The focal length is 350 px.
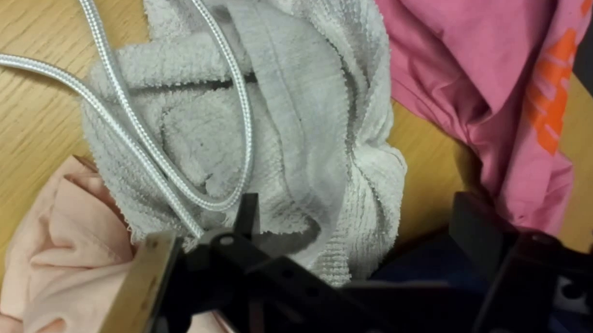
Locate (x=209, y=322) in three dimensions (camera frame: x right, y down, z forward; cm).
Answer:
(-4.9, 8.9, 20.1)

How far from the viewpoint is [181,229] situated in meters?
0.201

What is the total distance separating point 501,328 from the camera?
7.1cm

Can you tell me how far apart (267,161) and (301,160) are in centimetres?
1.9

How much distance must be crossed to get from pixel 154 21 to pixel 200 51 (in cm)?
5.4

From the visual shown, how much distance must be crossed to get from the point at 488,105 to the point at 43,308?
299 millimetres

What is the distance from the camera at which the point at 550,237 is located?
117 mm

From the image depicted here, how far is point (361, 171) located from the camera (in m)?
0.250

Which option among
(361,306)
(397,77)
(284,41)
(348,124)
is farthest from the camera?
(397,77)

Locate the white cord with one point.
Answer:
(247, 130)

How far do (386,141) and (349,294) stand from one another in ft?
0.645

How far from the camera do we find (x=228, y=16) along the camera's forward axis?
19.1 centimetres

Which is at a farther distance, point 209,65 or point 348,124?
point 348,124

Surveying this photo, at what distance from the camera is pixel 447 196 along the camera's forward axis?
28.5 cm

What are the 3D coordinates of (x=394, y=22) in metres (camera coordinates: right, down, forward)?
(0.069, -0.102, 0.254)

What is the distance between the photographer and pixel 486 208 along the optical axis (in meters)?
0.139

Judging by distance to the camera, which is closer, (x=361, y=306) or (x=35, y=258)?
(x=361, y=306)

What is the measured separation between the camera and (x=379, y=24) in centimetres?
21.1
